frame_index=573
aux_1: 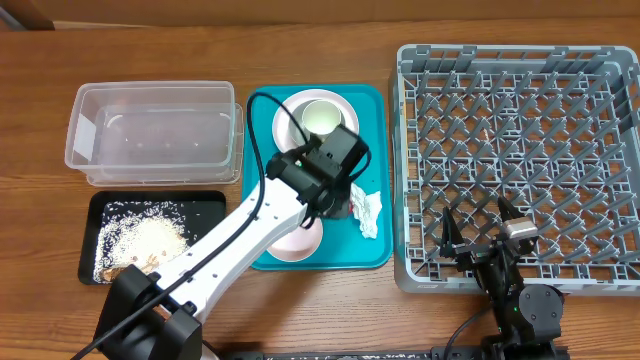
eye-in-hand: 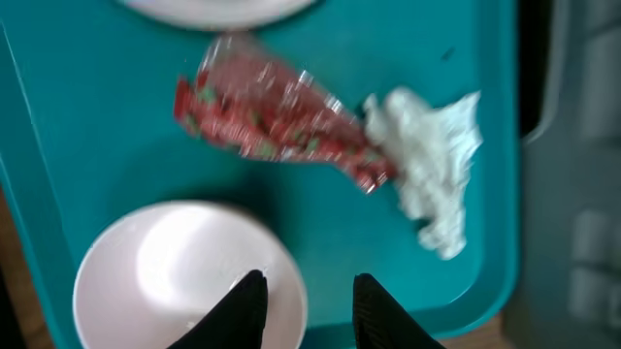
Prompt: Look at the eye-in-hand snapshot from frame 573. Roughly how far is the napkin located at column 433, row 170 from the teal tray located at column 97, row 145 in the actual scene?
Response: Measured in 3D, the distance from the napkin located at column 433, row 170 to the teal tray located at column 97, row 145 is 19.6 centimeters.

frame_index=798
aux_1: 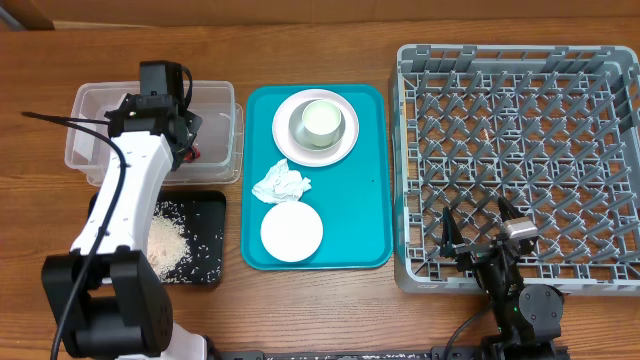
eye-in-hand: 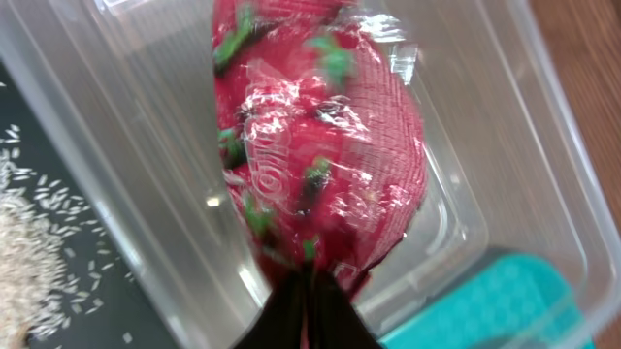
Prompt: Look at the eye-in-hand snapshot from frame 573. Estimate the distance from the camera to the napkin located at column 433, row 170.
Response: The distance from the camera to the napkin located at column 433, row 170 comes out to 15.7 centimeters.

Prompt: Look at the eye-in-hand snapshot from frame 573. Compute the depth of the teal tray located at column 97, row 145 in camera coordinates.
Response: As far as I can tell, the teal tray located at column 97, row 145 is 19.2 centimeters from the camera.

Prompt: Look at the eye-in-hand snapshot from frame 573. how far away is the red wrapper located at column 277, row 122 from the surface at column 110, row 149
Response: Measured point to point, the surface at column 110, row 149 and the red wrapper located at column 277, row 122 are 10.9 centimeters apart.

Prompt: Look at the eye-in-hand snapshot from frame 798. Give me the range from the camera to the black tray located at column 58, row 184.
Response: Measured from the camera, the black tray located at column 58, row 184 is 18.6 centimeters away.

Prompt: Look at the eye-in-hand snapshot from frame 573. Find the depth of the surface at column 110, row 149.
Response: The camera is separated from the surface at column 110, row 149 by 19.2 centimeters.

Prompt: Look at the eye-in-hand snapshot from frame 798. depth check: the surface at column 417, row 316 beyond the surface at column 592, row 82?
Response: no

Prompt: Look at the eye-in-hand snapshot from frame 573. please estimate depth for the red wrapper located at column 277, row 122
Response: From where the picture was taken, the red wrapper located at column 277, row 122 is about 17.0 centimeters away.

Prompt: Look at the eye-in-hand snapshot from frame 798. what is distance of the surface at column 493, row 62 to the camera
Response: The surface at column 493, row 62 sits 25.9 centimeters from the camera.

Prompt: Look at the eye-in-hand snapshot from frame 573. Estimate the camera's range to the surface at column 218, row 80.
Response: The image puts the surface at column 218, row 80 at a depth of 16.4 centimeters.

